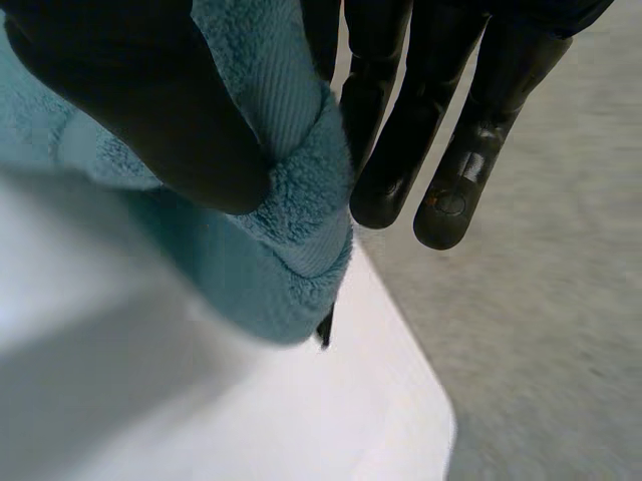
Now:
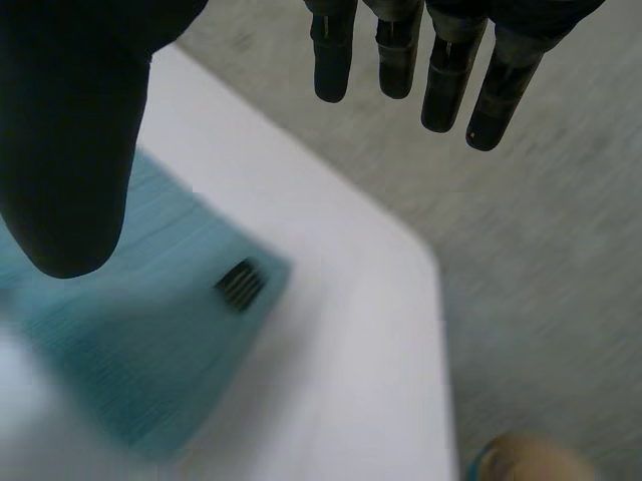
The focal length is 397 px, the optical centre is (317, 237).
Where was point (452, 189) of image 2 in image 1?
[517, 364]
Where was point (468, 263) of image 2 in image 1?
[508, 440]
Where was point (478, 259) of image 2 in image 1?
[521, 441]
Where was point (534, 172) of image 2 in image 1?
[611, 385]
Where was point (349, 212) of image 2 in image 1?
[406, 345]
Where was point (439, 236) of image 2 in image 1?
[487, 401]
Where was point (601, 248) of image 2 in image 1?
out of view
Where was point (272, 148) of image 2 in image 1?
[357, 259]
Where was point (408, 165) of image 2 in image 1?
[480, 323]
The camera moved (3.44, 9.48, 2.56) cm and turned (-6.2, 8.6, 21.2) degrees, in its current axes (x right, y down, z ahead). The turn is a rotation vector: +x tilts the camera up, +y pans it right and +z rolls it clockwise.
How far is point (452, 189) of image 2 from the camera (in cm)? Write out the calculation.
Same point in image 1: (517, 364)
Lens distortion: small
Without the rotation = (517, 364) rotated by (6.2, -8.6, -21.2) degrees = (467, 249)
Parallax in y = 249 − 189 = 60 px
Pixels from centre = 249 − 237 = 12 px
Depth = (focal length × move down − pixels from centre × move ahead) ÷ parallax = (397 × 9.48 − 12 × 2.56) ÷ 60 = (3763.56 − 30.72) ÷ 60 = 3732.84 ÷ 60 = 62.2 cm
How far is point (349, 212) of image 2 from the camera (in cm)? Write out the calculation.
Same point in image 1: (406, 345)
Lens distortion: small
Without the rotation = (406, 345) rotated by (6.2, -8.6, -21.2) degrees = (369, 272)
Parallax in y = 272 − 212 = 60 px
Pixels from centre = 272 − 237 = 35 px
Depth = (focal length × move down − pixels from centre × move ahead) ÷ parallax = (397 × 9.48 − 35 × 2.56) ÷ 60 = (3763.56 − 89.6) ÷ 60 = 3673.96 ÷ 60 = 61.2 cm
